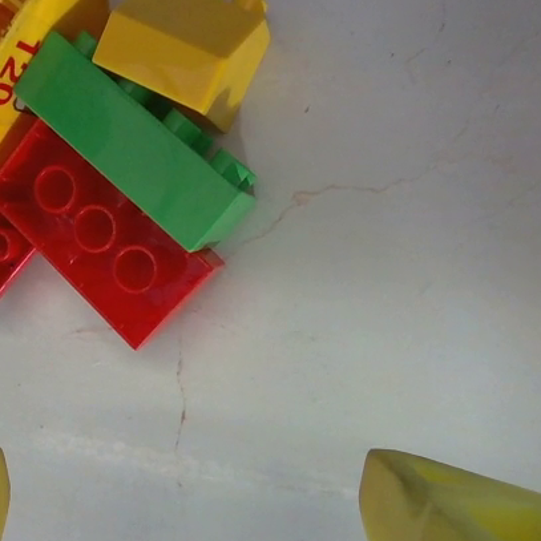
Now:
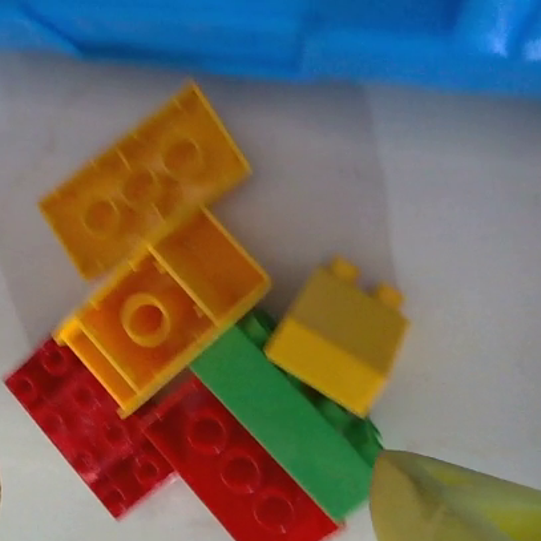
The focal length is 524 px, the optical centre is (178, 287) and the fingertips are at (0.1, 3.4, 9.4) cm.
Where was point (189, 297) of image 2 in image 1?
out of view
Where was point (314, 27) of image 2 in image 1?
out of view
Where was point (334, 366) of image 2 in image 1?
[166, 56]
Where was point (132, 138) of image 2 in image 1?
out of view
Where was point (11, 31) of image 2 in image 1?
out of view
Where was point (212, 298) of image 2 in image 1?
out of view
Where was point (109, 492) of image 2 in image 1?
out of view
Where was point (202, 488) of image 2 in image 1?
[60, 259]
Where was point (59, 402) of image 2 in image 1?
out of view
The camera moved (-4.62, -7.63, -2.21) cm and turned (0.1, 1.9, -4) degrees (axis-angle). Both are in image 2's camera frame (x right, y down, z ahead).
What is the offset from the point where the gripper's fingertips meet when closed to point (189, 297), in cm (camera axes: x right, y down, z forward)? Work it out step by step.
Same point in image 1: out of view, so can't triangulate
Depth by eye ≈ 14.7 cm
Right of the camera = (x - centre x) × depth / focal length = (189 - 178) × 14.7 / 524 = 0.3 cm
Down from the camera = (y - centre y) × depth / focal length = (297 - 287) × 14.7 / 524 = 0.3 cm
Offset = (right, down, depth) - fingertips = (0.3, 0.3, 14.7) - (0.1, 3.4, 9.4) = (0.2, -3.1, 5.3) cm
If I closed now, would that point be between the fingertips? no
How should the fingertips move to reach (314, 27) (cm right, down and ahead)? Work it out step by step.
Same point in image 1: out of view, so can't triangulate
Depth by eye ≈ 11.7 cm
Right of the camera = (x - centre x) × depth / focal length = (314 - 178) × 11.7 / 524 = 3.0 cm
Down from the camera = (y - centre y) × depth / focal length = (27 - 287) × 11.7 / 524 = -5.8 cm
Offset = (right, down, depth) - fingertips = (3.0, -5.8, 11.7) - (0.1, 3.4, 9.4) = (2.9, -9.2, 2.3) cm
If I closed now, would that point be between the fingertips? no
